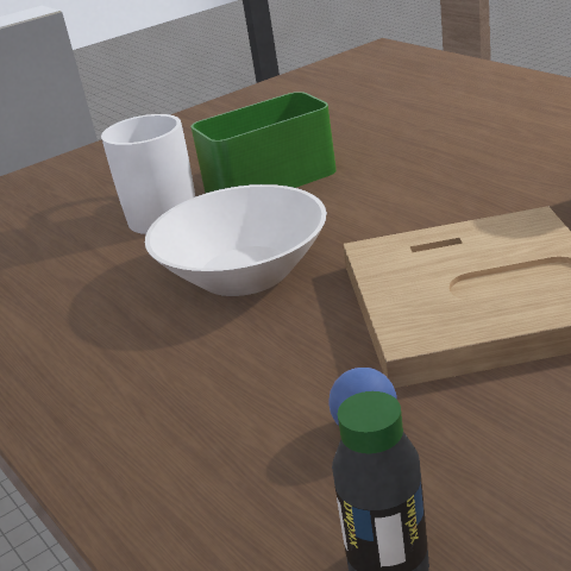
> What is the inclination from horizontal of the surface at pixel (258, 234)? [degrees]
48
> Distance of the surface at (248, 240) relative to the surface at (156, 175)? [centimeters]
10.6
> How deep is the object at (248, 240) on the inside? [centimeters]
4.3
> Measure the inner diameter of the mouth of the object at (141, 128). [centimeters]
6.6
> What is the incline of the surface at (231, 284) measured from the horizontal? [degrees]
50
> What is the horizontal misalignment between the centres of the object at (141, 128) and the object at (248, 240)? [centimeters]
15.4
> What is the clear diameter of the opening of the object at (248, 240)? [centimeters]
14.3
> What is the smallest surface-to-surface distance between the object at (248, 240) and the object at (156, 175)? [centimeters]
4.3
